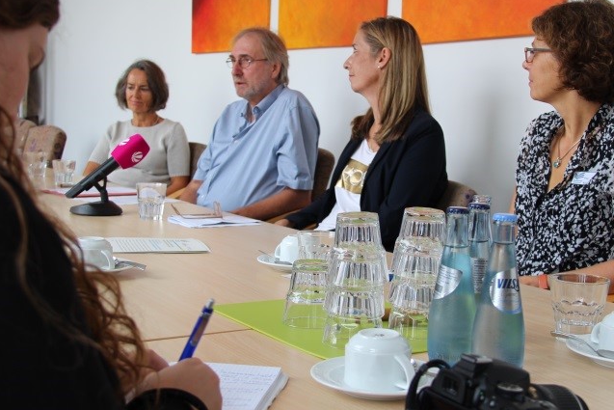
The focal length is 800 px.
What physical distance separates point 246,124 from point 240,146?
0.12 meters

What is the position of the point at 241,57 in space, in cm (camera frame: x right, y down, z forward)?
(-30, -68, 368)

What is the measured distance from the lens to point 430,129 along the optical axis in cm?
284

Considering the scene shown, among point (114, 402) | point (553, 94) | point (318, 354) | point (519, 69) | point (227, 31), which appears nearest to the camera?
point (114, 402)

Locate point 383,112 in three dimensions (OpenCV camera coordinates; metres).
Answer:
(0.29, -0.35, 3.00)

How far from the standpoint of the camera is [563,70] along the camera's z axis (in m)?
2.24

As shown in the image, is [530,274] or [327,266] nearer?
[327,266]

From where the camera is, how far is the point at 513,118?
3046 millimetres

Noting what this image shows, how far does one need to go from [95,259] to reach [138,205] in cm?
125

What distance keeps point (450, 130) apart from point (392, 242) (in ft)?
2.65

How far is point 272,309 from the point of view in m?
1.46

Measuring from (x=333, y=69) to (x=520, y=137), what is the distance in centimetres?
119

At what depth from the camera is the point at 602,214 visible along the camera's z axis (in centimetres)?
218

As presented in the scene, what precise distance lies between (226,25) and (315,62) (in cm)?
85

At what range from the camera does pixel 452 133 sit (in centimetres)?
333

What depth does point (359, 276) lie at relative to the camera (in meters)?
1.27

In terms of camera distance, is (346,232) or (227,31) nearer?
(346,232)

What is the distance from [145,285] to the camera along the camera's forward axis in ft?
5.34

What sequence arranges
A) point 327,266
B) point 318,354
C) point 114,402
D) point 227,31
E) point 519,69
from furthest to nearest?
point 227,31
point 519,69
point 327,266
point 318,354
point 114,402

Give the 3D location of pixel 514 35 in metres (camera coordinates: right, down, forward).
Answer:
(0.78, -0.64, 2.98)

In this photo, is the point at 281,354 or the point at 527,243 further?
the point at 527,243

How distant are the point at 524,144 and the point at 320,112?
1745 millimetres

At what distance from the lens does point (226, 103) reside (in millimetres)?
4747
